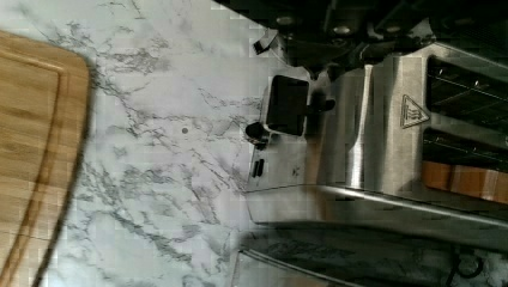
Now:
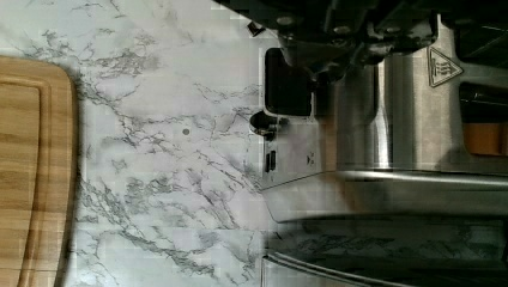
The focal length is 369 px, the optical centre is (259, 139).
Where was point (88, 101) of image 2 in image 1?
[100, 90]
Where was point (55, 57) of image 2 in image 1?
[76, 47]
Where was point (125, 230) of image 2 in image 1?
[116, 211]
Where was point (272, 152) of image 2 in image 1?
[261, 160]
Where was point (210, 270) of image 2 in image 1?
[187, 259]
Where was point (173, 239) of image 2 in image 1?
[158, 226]
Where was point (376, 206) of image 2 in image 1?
[344, 218]
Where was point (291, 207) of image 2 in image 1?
[271, 211]
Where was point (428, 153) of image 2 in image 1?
[391, 181]
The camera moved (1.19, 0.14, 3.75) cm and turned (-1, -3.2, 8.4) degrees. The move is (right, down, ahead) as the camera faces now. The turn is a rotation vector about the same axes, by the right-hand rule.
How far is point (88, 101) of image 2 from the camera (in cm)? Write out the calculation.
Same point in image 1: (100, 90)
Lens distortion: small
With the camera's turn undone = (100, 90) rotated by (1, 3.2, -8.4) degrees = (118, 106)
Shift in x = 118 - 88 = 30 px
Pixels from centre = 118 - 259 = -141 px
Depth = (focal length * move right - pixels from centre * move ahead) / shift = (369 * 1.19 - (-141) * 3.75) / 30 = (439.11 - (-528.75)) / 30 = 967.86 / 30 = 32.3 cm
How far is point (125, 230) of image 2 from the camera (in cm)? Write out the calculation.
Same point in image 1: (116, 211)
Lens distortion: small
With the camera's turn undone = (116, 211) rotated by (1, 3.2, -8.4) degrees = (151, 221)
Shift in x = 151 - 125 = 26 px
Pixels from centre = 151 - 259 = -108 px
Depth = (focal length * move right - pixels from centre * move ahead) / shift = (369 * 1.19 - (-108) * 3.75) / 26 = (439.11 - (-405)) / 26 = 844.11 / 26 = 32.5 cm
